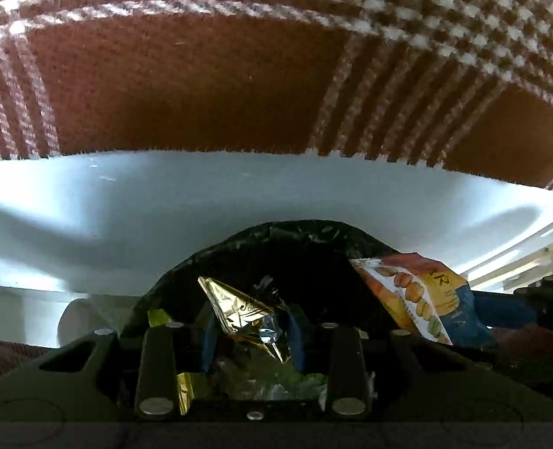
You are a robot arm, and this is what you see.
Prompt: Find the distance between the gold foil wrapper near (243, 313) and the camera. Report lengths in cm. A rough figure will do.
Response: 14 centimetres

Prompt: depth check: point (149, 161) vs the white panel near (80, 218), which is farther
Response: the white panel near (80, 218)

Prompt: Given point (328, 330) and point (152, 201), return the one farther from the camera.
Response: point (152, 201)

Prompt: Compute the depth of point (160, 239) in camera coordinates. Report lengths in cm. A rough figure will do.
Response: 34 centimetres

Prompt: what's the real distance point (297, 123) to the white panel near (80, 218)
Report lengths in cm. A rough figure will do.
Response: 26 centimetres

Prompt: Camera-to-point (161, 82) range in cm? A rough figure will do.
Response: 11 centimetres

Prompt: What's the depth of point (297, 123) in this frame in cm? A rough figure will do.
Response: 13 centimetres

